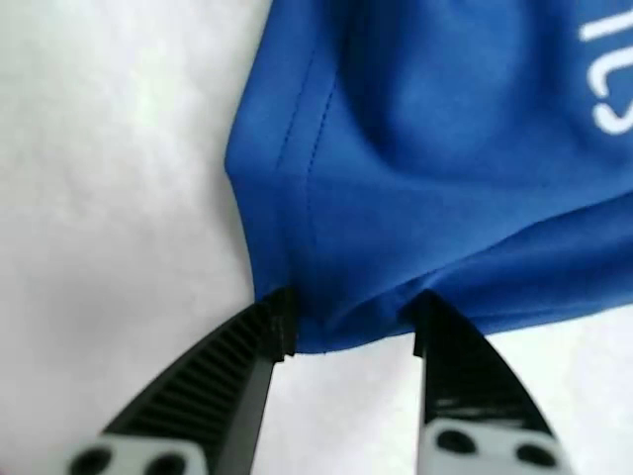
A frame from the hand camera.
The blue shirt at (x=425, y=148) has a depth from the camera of 11 cm.
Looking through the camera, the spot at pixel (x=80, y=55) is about 11 cm away.
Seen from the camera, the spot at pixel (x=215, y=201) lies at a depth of 12 cm.
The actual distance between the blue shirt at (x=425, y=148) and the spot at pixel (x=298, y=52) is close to 4 cm.
